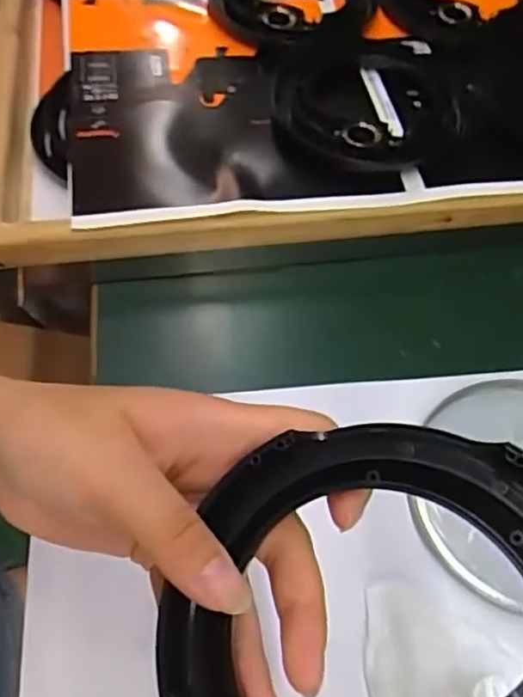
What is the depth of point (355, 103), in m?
0.448
